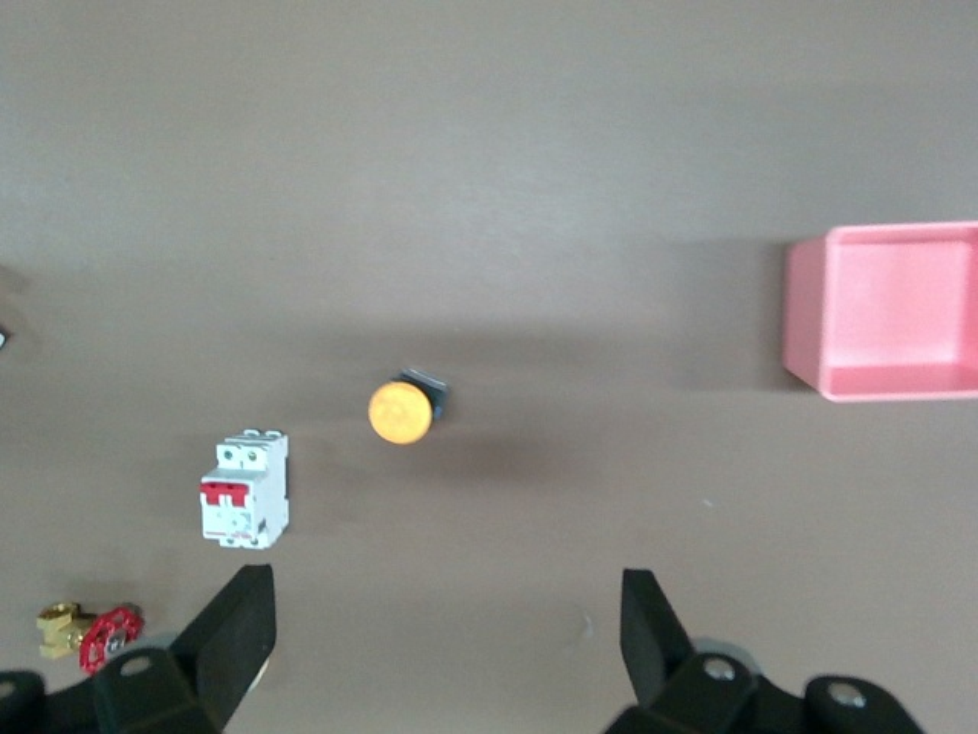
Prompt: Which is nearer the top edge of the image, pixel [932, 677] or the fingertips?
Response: The fingertips

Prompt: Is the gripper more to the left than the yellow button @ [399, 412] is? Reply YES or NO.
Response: NO

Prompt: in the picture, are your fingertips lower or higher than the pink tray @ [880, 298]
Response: Lower

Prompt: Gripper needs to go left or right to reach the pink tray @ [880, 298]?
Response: Right

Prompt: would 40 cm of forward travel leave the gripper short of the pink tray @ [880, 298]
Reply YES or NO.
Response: NO

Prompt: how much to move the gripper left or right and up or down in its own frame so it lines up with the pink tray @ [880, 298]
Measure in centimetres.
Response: 29.8 cm right; 8.0 cm up

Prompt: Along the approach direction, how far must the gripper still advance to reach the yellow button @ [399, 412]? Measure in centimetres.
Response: ~20.9 cm

